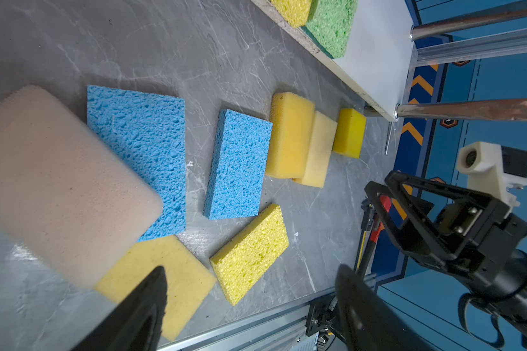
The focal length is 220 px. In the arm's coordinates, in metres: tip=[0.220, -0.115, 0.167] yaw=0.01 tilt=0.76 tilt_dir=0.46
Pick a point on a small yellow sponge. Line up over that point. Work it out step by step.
Small yellow sponge: pixel (243, 259)
Where the gripper would land: (166, 208)
Error right in the picture ≈ 0.111 m
Error up in the picture ≈ -0.110 m
Picture right, in the arm's axes = (cos(yaw), sin(yaw)) = (cos(0.01), sin(0.01)) = (1.000, 0.010)
Picture up, in the arm's axes = (-sin(yaw), cos(yaw)) = (-0.010, 1.000)
Move = error right · picture right + error up · picture up = 0.111 · (1.000, 0.010) + (-0.110) · (-0.010, 1.000) = (0.112, -0.109) m
Target = tip + move = (0.220, -0.115) + (0.112, -0.109) = (0.332, -0.224) m
Length of the move = √(0.112² + (-0.109)²) = 0.156 m
Lined up to begin with (within 0.02 m)? 0.156 ≥ 0.02, so no
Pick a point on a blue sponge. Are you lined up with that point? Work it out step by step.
Blue sponge: pixel (243, 132)
Where the gripper would land: (166, 208)
Error right in the picture ≈ 0.109 m
Error up in the picture ≈ 0.049 m
Picture right, in the arm's axes = (cos(yaw), sin(yaw)) = (cos(0.01), sin(0.01)) = (1.000, 0.010)
Picture up, in the arm's axes = (-sin(yaw), cos(yaw)) = (-0.010, 1.000)
Move = error right · picture right + error up · picture up = 0.109 · (1.000, 0.010) + 0.049 · (-0.010, 1.000) = (0.109, 0.050) m
Target = tip + move = (0.220, -0.115) + (0.109, 0.050) = (0.329, -0.065) m
Length of the move = √(0.109² + 0.050²) = 0.120 m
Lined up (within 0.02 m)? 0.120 ≥ 0.02, so no
